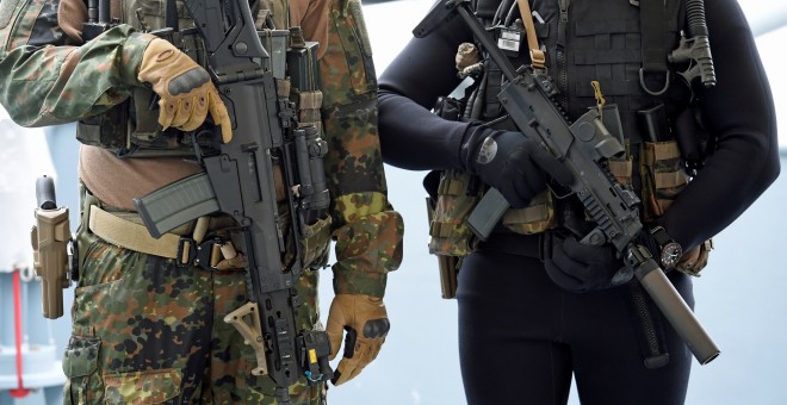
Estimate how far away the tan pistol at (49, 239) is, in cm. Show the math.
Edges: (44, 175), (59, 318)
Real size ≈ 27.9 cm
Apparent size = √((59 - 44)² + (318 - 175)²) = 144 px
Focal length ≈ 4230 px
Depth = focal length × real size / apparent size = 4230 × 27.9 / 144 = 819.6 cm
